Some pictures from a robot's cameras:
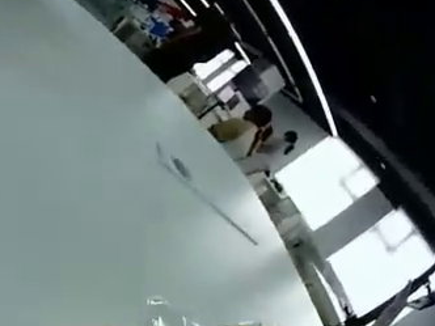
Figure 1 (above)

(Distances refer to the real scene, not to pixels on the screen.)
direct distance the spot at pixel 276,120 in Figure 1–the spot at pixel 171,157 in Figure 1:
669.7 cm.
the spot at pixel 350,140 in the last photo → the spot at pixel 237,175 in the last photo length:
532.7 cm.
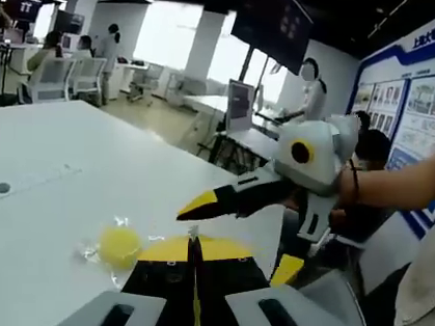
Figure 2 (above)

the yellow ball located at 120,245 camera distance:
34.9 cm.
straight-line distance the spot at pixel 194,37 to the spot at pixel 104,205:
514.7 cm.
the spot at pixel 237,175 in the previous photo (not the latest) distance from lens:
98.9 cm.
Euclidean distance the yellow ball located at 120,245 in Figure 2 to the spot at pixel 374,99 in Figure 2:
359.5 cm.
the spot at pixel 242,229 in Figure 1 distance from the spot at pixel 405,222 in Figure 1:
514.4 cm.
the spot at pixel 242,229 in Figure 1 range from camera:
50.7 cm.
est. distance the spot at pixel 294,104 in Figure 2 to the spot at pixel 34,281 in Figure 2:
477.9 cm.
